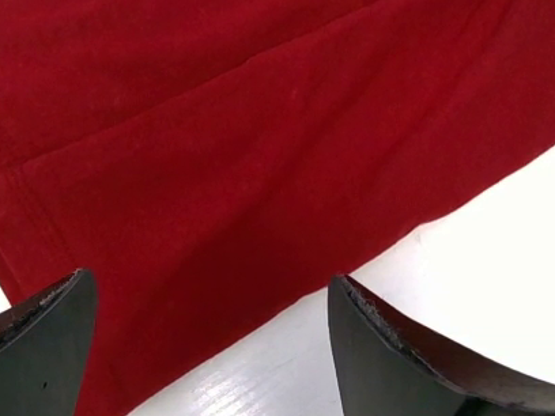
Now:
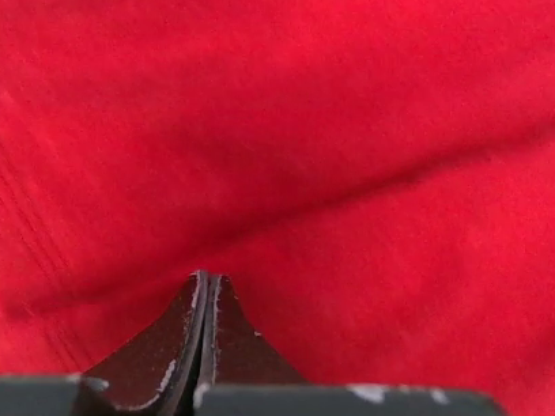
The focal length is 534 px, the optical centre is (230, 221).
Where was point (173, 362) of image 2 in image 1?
on the gripper
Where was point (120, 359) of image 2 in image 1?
on the gripper
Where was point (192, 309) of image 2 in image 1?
on the gripper
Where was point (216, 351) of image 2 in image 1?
on the gripper
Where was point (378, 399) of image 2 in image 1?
on the gripper
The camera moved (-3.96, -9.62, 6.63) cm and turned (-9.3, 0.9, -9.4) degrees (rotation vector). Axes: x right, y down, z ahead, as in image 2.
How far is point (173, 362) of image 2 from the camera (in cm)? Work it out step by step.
Match in image 1: it moves with the camera, so can't triangulate
Estimated depth ≈ 8.4 cm
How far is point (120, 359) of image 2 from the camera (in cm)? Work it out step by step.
Match in image 1: it moves with the camera, so can't triangulate
Estimated depth ≈ 8.6 cm
